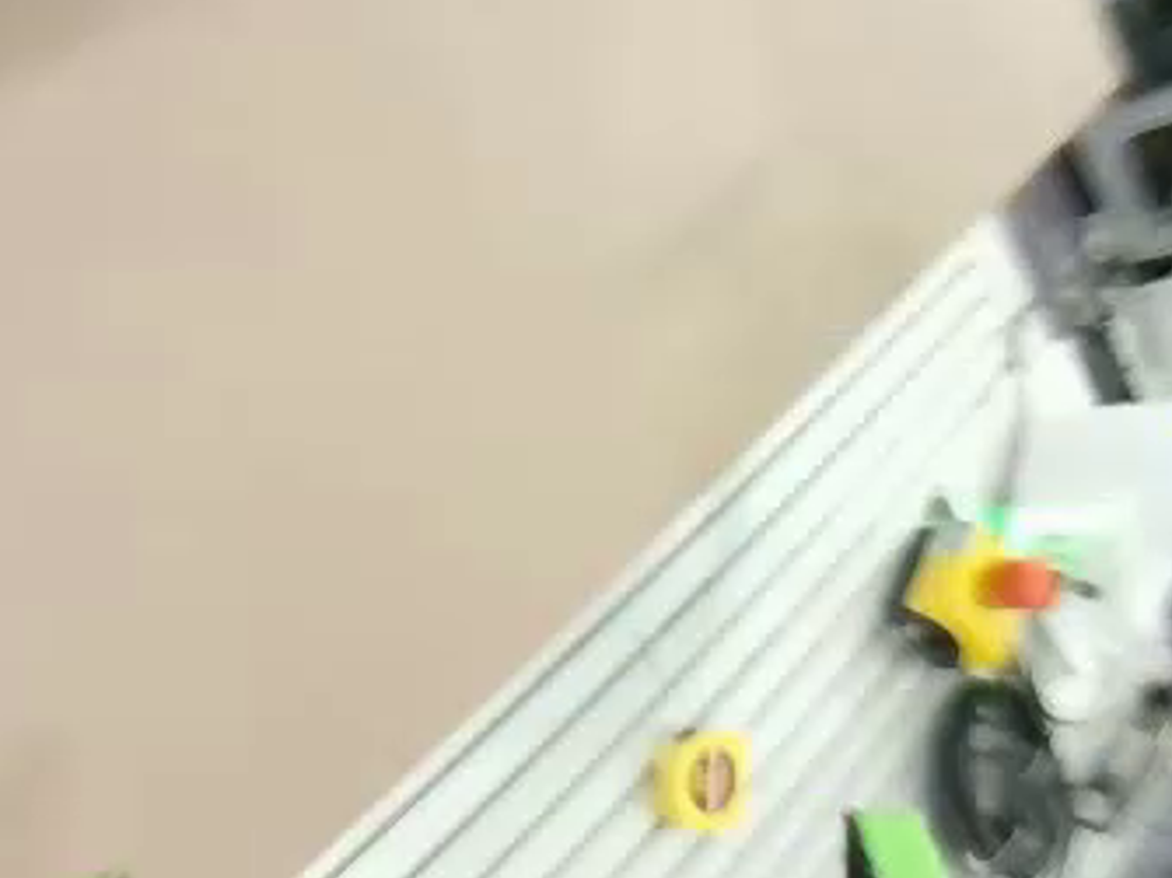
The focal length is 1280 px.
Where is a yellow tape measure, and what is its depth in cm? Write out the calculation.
Pixel: (708, 774)
Edges: (693, 830), (702, 729)
Span in pixels = sqrt((702 - 693)^2 + (830 - 729)^2) = 101 px
Physical span ≈ 5.8 cm
Distance = focal length * physical span / span in pixels = 1280 * 5.8 / 101 = 73.5 cm
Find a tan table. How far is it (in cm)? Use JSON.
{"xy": [57, 428], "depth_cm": 41.3}
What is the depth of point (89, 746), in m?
0.41
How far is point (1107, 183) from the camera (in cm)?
246.3
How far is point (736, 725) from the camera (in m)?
0.77
